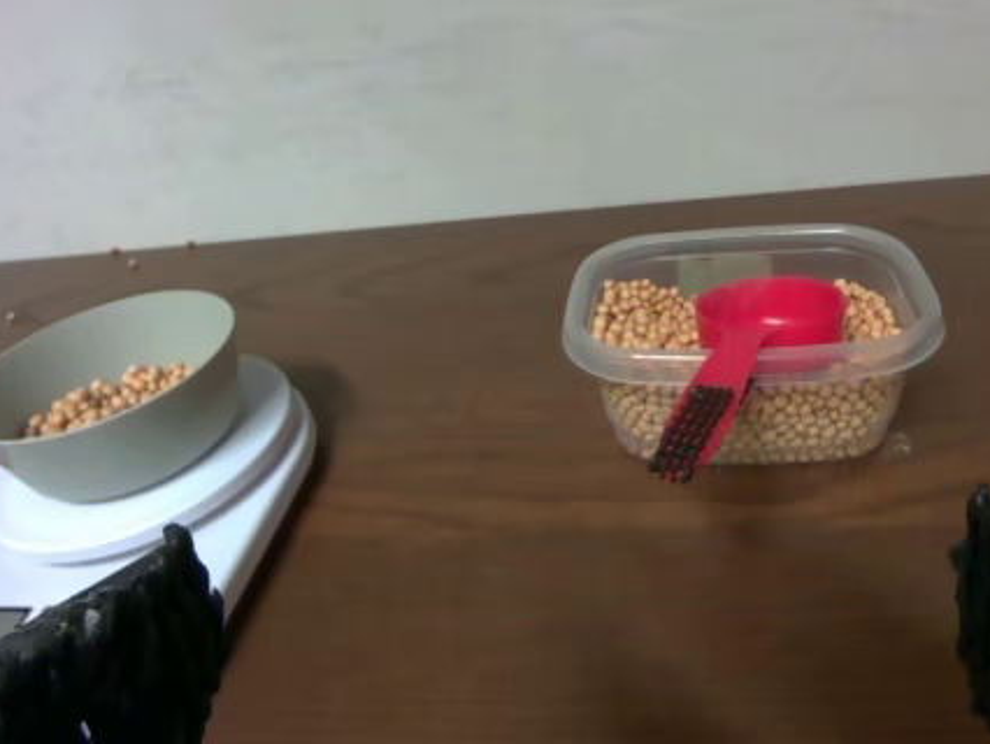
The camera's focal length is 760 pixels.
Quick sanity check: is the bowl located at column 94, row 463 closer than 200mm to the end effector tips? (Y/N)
N
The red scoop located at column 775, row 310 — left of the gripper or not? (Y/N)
N
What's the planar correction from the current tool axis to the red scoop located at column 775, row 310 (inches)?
right: 3.7, down: 2.6
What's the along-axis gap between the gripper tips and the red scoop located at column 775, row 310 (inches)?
9.4
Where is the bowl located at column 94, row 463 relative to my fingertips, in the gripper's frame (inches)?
left: 7.5, down: 4.2, forward: 7.0
